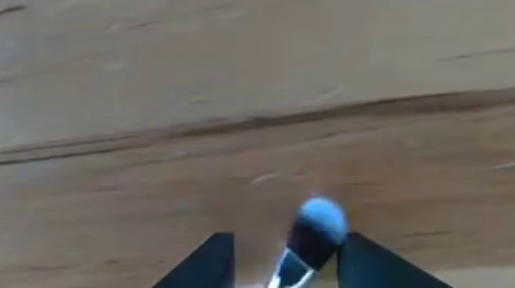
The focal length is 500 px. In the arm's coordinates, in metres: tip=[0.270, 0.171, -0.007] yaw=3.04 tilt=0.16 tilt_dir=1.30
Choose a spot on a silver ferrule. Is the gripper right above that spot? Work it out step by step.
Silver ferrule: pixel (293, 273)
Spot straight below the gripper: (293, 251)
Error right in the image ≈ 0.000 m
Error up in the image ≈ -0.006 m
Image right, in the arm's axes = (cos(yaw), sin(yaw)) = (cos(3.04), sin(3.04)) = (-0.995, 0.101)
Image up, in the arm's axes = (-sin(yaw), cos(yaw)) = (-0.101, -0.995)
Move = error right · image right + error up · image up = 0.000 · (-0.995, 0.101) + (-0.006) · (-0.101, -0.995) = (0.001, 0.006) m
Goal = tip + move = (0.270, 0.171) + (0.001, 0.006) = (0.271, 0.177) m
Length of the move = √(0.001² + 0.006²) = 0.006 m
Lined up (within 0.02 m)? 0.006 < 0.02, so yes
